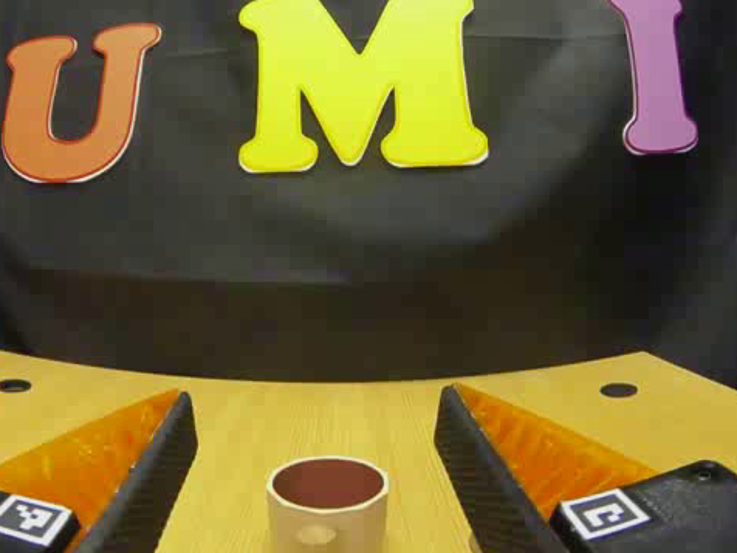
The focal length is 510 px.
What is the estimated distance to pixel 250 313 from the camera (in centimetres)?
68.7

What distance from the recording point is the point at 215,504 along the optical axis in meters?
0.37

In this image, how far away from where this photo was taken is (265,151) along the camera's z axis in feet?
2.12

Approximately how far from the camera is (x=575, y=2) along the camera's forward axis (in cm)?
62.9

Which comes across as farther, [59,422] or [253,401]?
[253,401]

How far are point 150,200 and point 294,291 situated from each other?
254mm

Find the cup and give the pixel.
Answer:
(327, 519)

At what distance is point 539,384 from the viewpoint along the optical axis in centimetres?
64.9

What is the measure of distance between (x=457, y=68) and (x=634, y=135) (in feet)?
0.97

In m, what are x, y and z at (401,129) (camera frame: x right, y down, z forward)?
(0.048, -0.227, 0.651)

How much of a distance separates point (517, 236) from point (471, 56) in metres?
0.31

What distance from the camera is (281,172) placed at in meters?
0.66

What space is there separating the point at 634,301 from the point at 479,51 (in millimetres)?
513

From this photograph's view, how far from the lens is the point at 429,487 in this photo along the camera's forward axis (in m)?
0.42

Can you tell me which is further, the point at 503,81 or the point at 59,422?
the point at 503,81

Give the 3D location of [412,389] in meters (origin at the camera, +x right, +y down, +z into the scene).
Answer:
(0.062, 0.178, 0.665)

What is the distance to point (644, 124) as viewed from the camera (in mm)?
643
